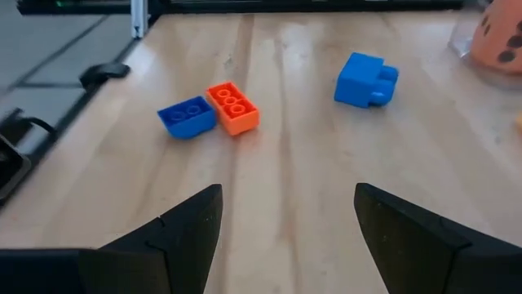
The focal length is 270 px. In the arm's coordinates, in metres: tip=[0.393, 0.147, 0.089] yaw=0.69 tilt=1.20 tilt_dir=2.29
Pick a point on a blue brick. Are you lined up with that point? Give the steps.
Blue brick: at (189, 118)
Where the gripper would land, going straight down: (289, 282)
Error right in the picture ~ -0.086 m
Error up in the picture ~ 0.144 m
Picture right, in the arm's axes = (cos(yaw), sin(yaw)) = (cos(0.69), sin(0.69)) = (0.771, 0.637)
Picture up, in the arm's axes = (-sin(yaw), cos(yaw)) = (-0.637, 0.771)
Move = error right * picture right + error up * picture up = -0.086 * (0.771, 0.637) + 0.144 * (-0.637, 0.771) = (-0.158, 0.056) m
Goal = tip + move = (0.393, 0.147) + (-0.158, 0.056) = (0.235, 0.203) m
Length of the move = sqrt((-0.158)**2 + 0.056**2) = 0.168 m
Lined up (within 0.02 m)? 0.168 >= 0.02, so no
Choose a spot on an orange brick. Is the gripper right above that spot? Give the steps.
Orange brick: at (238, 111)
Where the gripper would land, going straight down: (289, 282)
Error right in the picture ~ -0.040 m
Error up in the picture ~ 0.156 m
Picture right, in the arm's axes = (cos(yaw), sin(yaw)) = (cos(0.69), sin(0.69)) = (0.771, 0.637)
Picture up, in the arm's axes = (-sin(yaw), cos(yaw)) = (-0.637, 0.771)
Move = error right * picture right + error up * picture up = -0.040 * (0.771, 0.637) + 0.156 * (-0.637, 0.771) = (-0.130, 0.095) m
Goal = tip + move = (0.393, 0.147) + (-0.130, 0.095) = (0.263, 0.242) m
Length of the move = sqrt((-0.130)**2 + 0.095**2) = 0.161 m
Lined up (within 0.02 m)? 0.161 >= 0.02, so no
